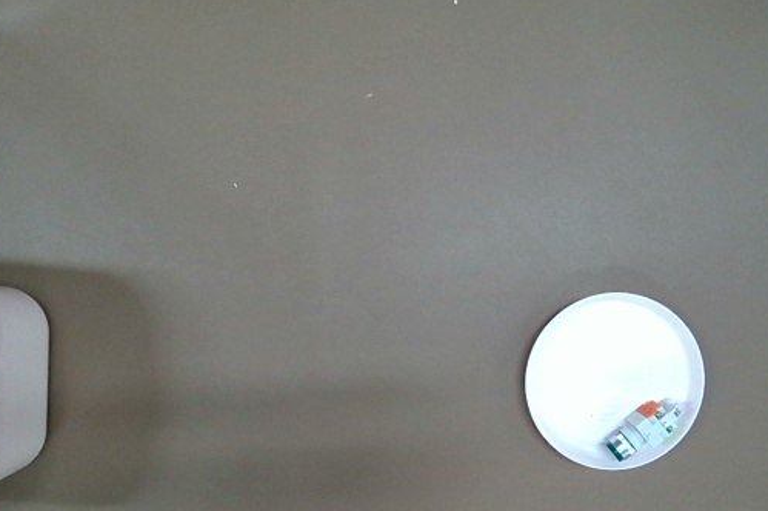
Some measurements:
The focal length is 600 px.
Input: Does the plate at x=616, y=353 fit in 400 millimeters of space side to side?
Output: Yes
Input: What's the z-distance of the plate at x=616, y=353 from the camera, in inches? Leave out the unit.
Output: 24.6
